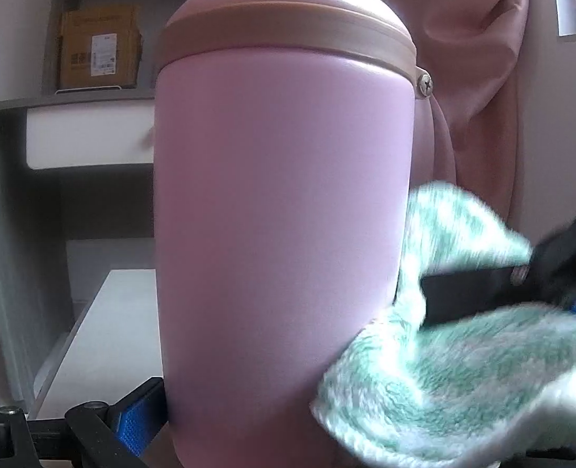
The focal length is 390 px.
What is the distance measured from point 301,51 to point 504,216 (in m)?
0.922

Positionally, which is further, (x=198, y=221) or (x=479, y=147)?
(x=479, y=147)

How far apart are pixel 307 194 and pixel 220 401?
2.25 inches

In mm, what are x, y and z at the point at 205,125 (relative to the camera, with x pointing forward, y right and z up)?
(80, -17, 23)

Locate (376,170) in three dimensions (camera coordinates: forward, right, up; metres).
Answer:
(0.089, 0.020, 0.015)

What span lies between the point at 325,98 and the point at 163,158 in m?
0.041

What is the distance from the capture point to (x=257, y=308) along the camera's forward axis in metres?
0.085

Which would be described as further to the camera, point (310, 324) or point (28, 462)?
point (310, 324)

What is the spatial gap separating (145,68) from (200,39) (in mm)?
1309

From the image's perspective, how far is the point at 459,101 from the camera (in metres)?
0.822

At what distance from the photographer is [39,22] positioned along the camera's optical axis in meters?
1.071

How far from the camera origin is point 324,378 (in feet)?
0.306

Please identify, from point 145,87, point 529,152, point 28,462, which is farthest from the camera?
point 145,87

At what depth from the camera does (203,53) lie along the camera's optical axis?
0.255 ft

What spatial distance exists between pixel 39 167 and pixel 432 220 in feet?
2.561

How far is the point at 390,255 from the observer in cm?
10.1

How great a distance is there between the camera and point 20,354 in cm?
79.2

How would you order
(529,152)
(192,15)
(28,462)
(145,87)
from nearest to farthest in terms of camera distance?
(28,462), (192,15), (529,152), (145,87)

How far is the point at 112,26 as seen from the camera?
100.4 cm

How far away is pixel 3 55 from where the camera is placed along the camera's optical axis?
41.81 inches

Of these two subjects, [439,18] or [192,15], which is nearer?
[192,15]

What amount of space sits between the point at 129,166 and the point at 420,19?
2.536ft

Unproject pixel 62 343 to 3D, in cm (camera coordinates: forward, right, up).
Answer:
(115.1, -78.0, -35.6)
